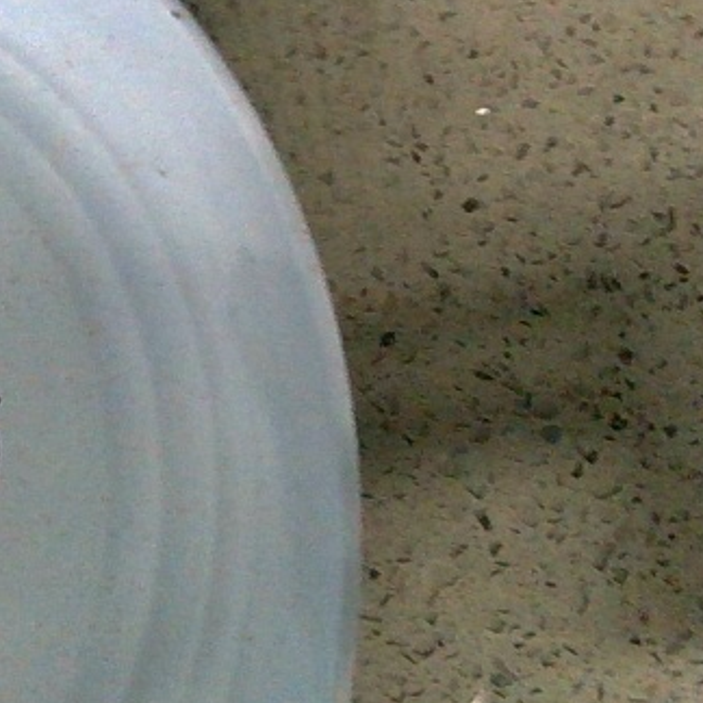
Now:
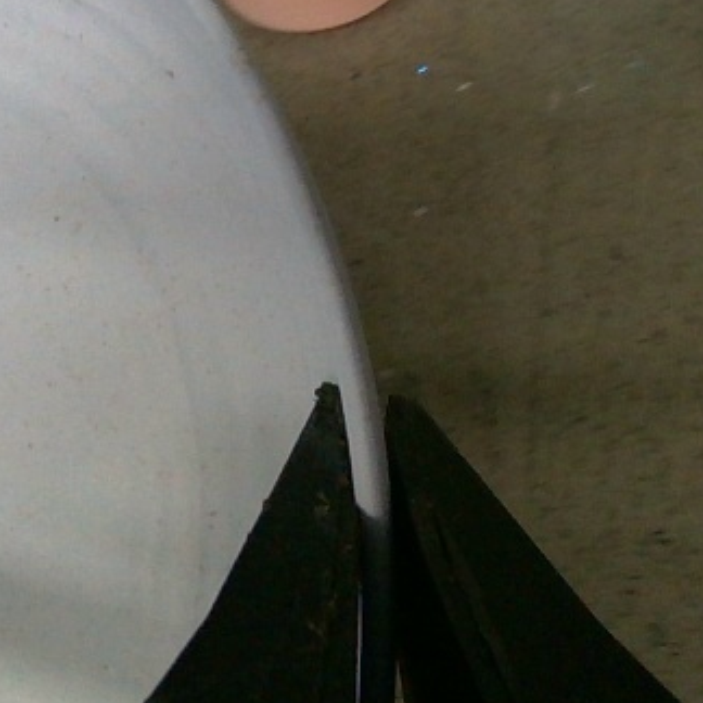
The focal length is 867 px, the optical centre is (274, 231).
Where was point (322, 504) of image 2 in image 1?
on the gripper
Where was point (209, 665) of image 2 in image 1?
on the gripper
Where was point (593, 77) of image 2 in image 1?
out of view
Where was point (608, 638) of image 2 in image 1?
on the gripper
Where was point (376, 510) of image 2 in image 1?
on the gripper
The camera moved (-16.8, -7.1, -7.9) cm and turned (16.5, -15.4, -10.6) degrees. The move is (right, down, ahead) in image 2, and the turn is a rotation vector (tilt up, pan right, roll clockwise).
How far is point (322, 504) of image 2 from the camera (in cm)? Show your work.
Same point in image 1: it moves with the camera, so can't triangulate
Depth by eye ≈ 7.8 cm
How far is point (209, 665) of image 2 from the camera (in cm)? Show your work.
Same point in image 1: it moves with the camera, so can't triangulate
Depth by eye ≈ 6.2 cm
